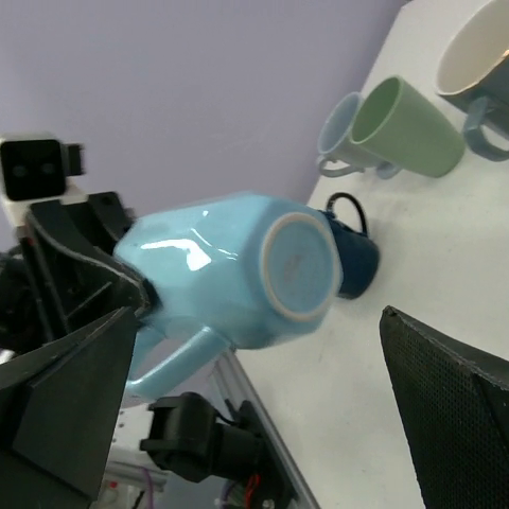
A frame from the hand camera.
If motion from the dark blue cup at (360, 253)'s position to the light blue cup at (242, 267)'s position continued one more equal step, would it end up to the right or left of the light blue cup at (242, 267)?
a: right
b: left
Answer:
b
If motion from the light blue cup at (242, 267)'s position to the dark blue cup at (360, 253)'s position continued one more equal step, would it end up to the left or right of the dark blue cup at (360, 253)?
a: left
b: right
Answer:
b
